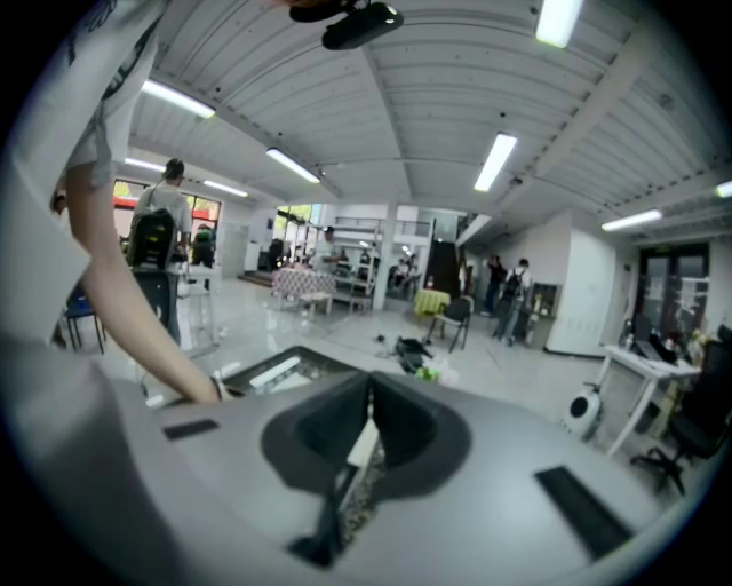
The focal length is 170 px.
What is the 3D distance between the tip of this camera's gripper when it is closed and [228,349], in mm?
2157

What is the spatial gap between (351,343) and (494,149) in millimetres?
2787

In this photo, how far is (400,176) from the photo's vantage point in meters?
2.729

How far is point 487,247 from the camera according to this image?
206.40 inches

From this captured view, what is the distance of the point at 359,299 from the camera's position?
3.426 meters

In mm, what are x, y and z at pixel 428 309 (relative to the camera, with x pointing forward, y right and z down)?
(2962, 1016, 375)

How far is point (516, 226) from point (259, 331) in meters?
5.945

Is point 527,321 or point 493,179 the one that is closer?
point 493,179

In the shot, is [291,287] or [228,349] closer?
[228,349]

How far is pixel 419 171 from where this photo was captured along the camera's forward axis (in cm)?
270.7

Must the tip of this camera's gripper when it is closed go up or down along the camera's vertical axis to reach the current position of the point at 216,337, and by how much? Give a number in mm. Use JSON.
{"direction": "down", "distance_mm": 483}

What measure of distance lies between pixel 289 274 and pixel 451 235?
5253 mm

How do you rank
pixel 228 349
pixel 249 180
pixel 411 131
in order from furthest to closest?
pixel 249 180 → pixel 411 131 → pixel 228 349

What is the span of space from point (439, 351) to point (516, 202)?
319.1 centimetres

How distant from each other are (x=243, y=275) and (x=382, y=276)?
4.854m

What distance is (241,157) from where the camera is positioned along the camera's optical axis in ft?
7.857

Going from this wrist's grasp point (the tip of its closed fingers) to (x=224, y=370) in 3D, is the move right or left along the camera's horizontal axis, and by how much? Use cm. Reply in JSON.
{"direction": "left", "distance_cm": 132.7}

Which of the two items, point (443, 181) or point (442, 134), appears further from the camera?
point (443, 181)

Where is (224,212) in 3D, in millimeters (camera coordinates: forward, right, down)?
(4192, -4626, -2409)

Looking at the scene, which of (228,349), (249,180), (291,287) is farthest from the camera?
(249,180)

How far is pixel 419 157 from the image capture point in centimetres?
229.2

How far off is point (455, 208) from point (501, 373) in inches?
132.49

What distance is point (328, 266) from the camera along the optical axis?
3229 mm

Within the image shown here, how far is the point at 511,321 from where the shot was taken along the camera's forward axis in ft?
8.766

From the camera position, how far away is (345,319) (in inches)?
117.49

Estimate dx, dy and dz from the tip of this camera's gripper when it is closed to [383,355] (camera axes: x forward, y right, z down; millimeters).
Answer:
(1858, 155, 743)

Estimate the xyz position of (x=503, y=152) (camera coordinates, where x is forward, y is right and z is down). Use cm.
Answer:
(124.3, 138.8, -142.3)
